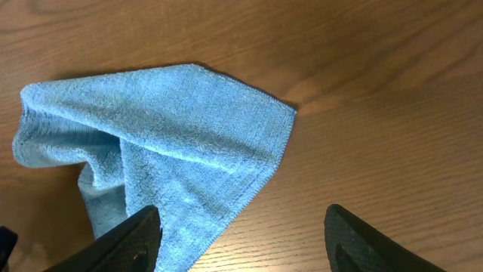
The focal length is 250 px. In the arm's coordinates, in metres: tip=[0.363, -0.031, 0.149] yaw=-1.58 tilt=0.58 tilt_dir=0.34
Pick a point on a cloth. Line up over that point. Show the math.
Cloth: at (176, 133)
Where the gripper would land: (274, 187)
Error right in the image ~ -0.102 m
Error up in the image ~ 0.055 m
Image right, in the arm's axes = (cos(yaw), sin(yaw)) = (cos(-1.58), sin(-1.58)) = (-0.009, -1.000)
Image up, in the arm's axes = (-sin(yaw), cos(yaw)) = (1.000, -0.009)
Move = error right * image right + error up * image up = -0.102 * (-0.009, -1.000) + 0.055 * (1.000, -0.009) = (0.056, 0.102) m
Goal = tip + move = (0.363, -0.031) + (0.056, 0.102) = (0.419, 0.071) m
Distance to move = sqrt(0.056**2 + 0.102**2) = 0.116 m
Lined up before the move (within 0.02 m)? 0.116 >= 0.02, so no
